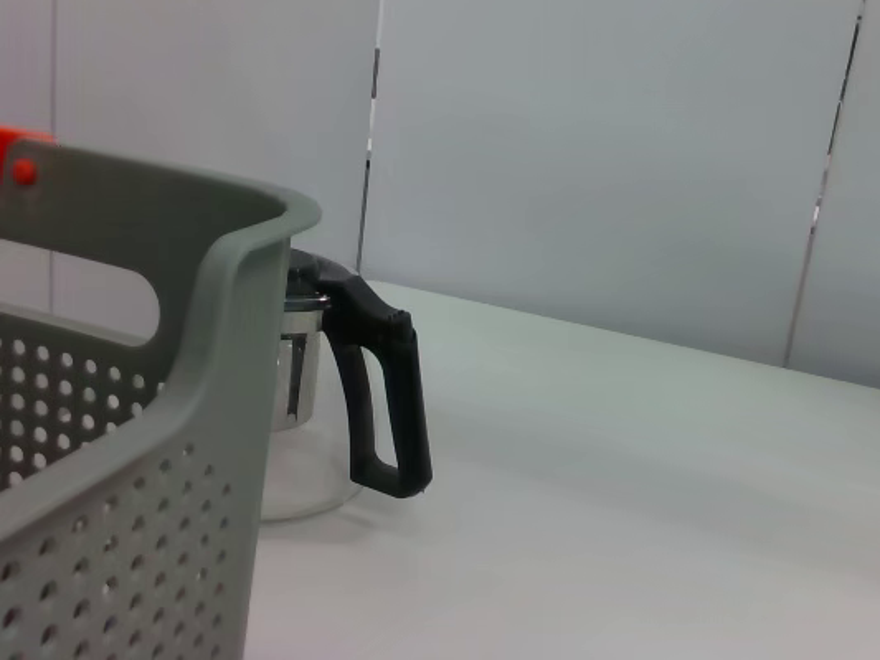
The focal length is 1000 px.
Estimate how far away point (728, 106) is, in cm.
81.6
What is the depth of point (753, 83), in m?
0.808
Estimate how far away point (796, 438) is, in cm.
69.8
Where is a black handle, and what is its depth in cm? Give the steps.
Position in the image: (360, 322)
Edge pixels: (359, 275), (400, 498)
Size in pixels = sqrt((400 - 359)^2 + (498 - 275)^2) = 227 px
Real size ≈ 11.1 cm
Distance from the camera = focal length * real size / size in pixels = 1000 * 11.1 / 227 = 48.9 cm
